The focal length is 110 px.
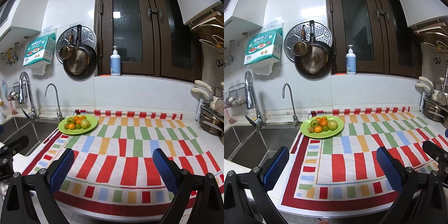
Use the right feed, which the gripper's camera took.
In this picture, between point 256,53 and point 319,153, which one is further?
point 256,53

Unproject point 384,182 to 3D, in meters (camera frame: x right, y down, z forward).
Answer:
(0.141, 0.201, 0.232)

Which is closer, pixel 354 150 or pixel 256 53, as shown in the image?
pixel 354 150

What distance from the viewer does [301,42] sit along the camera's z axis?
425 mm

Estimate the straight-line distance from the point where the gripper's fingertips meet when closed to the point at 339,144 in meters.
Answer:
0.297

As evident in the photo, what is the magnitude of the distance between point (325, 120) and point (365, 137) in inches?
9.44

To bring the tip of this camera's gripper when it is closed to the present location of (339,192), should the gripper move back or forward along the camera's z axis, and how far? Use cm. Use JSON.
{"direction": "forward", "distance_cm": 9.3}

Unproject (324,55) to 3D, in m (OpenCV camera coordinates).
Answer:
(-0.057, -0.304, 0.506)

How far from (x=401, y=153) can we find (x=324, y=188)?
301 millimetres

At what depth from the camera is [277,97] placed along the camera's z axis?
2.073ft

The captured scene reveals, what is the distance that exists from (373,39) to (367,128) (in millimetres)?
583

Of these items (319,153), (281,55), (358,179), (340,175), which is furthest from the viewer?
(281,55)

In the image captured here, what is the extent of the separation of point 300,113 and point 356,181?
544mm

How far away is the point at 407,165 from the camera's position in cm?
26.7

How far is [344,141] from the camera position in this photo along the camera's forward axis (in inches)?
16.97

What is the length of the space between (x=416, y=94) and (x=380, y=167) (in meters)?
0.694

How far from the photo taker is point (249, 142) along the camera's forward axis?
463mm

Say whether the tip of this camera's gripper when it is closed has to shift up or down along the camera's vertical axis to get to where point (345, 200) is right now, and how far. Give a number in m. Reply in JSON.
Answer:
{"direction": "down", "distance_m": 0.182}

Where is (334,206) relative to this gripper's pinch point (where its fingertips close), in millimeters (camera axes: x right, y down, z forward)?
(3, 189, 53)

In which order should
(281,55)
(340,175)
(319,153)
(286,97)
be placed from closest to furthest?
(340,175) → (319,153) → (281,55) → (286,97)

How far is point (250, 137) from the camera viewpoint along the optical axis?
0.482m

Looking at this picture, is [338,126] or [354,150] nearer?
[354,150]

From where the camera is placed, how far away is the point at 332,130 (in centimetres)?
50.2

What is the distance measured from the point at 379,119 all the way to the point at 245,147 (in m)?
0.818

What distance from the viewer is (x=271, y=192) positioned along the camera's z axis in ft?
0.646

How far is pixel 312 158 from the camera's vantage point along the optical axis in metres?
0.342

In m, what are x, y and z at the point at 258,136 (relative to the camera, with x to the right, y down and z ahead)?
(-0.516, 0.157, 0.557)
